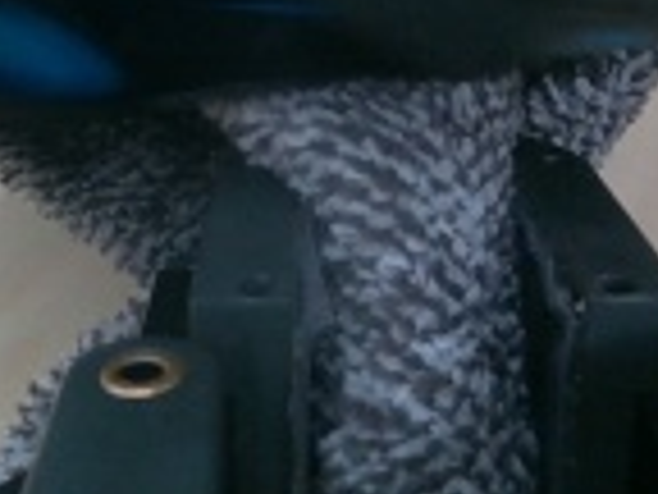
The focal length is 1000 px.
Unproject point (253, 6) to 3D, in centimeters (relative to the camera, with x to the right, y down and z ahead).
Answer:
(-0.6, -1.8, 7.2)

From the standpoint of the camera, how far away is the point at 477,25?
7.0 centimetres

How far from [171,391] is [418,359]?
0.069 feet

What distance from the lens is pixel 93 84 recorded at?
75 millimetres

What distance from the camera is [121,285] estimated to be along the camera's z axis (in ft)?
0.55

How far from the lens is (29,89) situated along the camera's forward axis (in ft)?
0.24

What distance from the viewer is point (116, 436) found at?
6.4 cm

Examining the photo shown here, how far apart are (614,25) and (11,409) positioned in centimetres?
12.3

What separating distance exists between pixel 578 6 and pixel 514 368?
30mm

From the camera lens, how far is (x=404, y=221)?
0.271ft

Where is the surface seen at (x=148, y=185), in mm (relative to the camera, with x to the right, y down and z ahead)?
(-18, -6, 99)

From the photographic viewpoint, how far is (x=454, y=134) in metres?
0.09

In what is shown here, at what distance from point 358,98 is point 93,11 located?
0.082 ft

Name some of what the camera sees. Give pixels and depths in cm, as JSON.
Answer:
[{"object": "grey speckled cloth", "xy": [408, 203], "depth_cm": 8.3}]

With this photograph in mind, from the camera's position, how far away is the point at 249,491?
0.07 m
